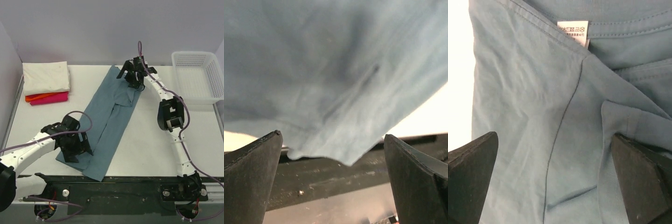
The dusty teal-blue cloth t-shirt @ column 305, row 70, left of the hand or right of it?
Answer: left
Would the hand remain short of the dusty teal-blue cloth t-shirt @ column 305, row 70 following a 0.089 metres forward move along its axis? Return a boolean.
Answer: False
